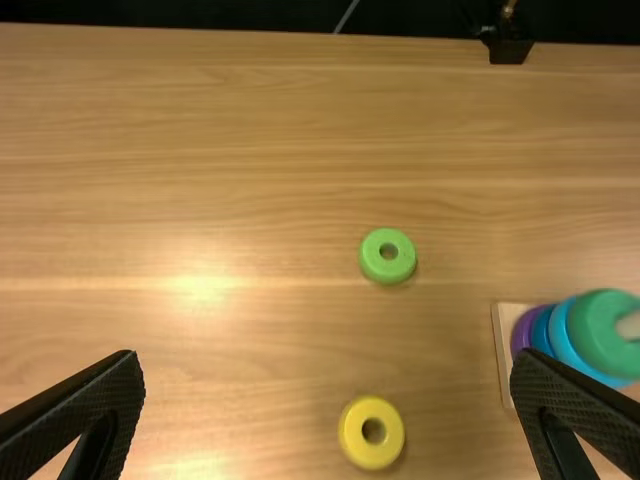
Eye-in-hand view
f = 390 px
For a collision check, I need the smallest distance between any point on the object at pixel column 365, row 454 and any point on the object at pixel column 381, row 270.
9.5 centimetres
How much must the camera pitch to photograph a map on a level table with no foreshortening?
28 degrees
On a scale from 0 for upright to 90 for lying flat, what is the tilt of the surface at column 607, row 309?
85 degrees
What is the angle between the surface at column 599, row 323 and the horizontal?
7 degrees
